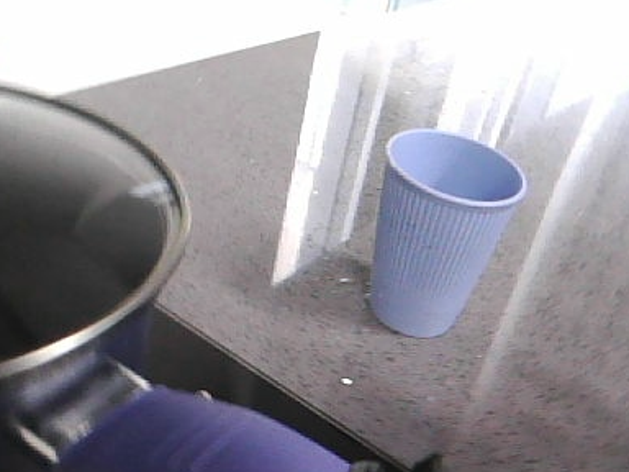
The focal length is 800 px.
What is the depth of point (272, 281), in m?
0.515
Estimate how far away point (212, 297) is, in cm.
48.8
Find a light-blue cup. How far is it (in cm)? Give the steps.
Location: (447, 258)
Opposite edges: (434, 334), (460, 136)
Apparent size = sqrt((460 - 434)^2 + (334 - 136)^2) = 200 px
Real size ≈ 12.4 cm
Distance from the camera = focal length * real size / apparent size = 800 * 12.4 / 200 = 49.6 cm
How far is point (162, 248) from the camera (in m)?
0.251
